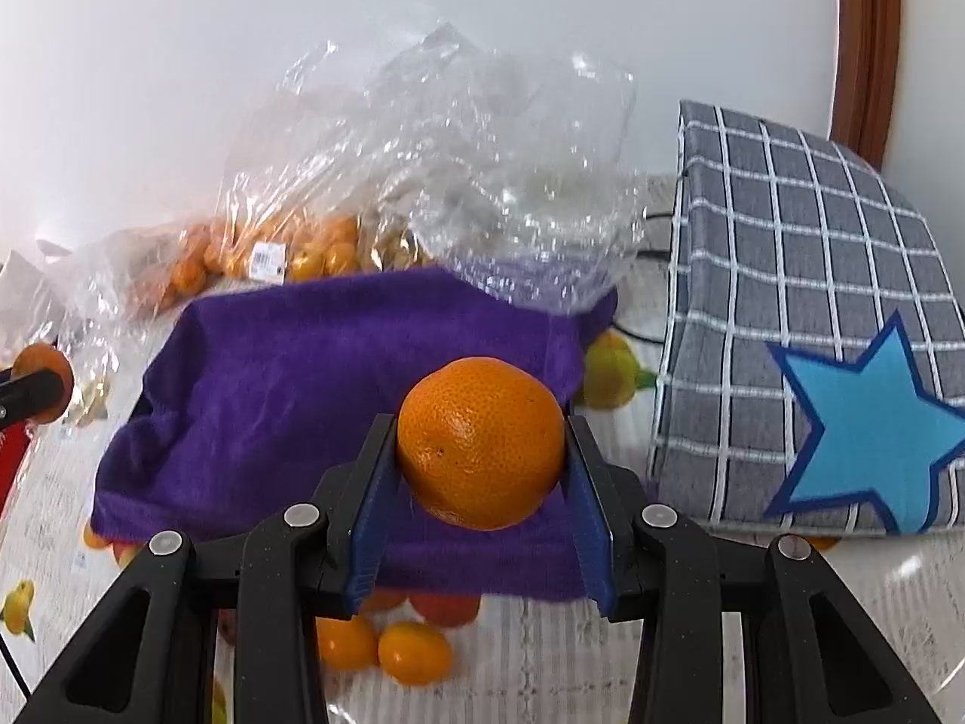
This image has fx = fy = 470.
[request] Straight-line distance, the biggest orange at [477, 427] to the blue star at [862, 437]?
[1] 237 millimetres
[2] 468 millimetres
[3] 61 millimetres
[4] 120 millimetres
[reply] 1
[request] How wide do my fingers need to spread to hold the biggest orange?
[1] 21 millimetres
[2] 70 millimetres
[3] 38 millimetres
[reply] 3
[request] Which of these two is further from the camera: the blue star, the purple towel?
[1] the purple towel
[2] the blue star
[reply] 1
